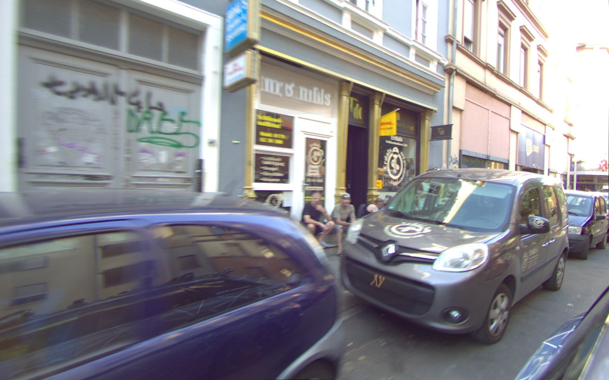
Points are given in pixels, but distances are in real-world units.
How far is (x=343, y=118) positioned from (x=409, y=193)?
298cm

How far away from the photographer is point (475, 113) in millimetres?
11090

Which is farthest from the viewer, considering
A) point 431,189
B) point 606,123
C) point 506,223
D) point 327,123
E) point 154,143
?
point 606,123

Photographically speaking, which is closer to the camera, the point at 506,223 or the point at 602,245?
the point at 506,223

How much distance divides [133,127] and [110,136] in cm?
33

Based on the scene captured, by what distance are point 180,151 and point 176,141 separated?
0.51ft

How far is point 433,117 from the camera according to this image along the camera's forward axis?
939 centimetres

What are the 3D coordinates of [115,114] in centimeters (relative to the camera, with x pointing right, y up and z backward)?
(-256, 96, -436)

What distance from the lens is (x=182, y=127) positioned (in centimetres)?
494

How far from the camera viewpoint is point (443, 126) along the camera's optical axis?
9.03 metres

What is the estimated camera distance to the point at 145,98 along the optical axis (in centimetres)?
461

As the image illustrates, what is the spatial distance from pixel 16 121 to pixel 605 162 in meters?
39.8

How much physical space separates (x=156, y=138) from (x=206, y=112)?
2.76 feet

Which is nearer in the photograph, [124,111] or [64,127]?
[64,127]

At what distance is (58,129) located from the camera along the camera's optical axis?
3.97 metres

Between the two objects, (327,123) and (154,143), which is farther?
(327,123)

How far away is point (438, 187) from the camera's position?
5.17m

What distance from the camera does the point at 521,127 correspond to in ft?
46.1

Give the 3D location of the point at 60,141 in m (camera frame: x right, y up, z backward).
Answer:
(-3.05, 0.55, -4.00)

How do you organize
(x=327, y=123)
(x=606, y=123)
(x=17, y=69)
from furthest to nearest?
(x=606, y=123)
(x=327, y=123)
(x=17, y=69)

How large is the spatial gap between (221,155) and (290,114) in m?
1.81

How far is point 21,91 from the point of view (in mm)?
3738

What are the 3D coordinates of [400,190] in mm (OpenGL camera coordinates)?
(1456, -61, -4605)
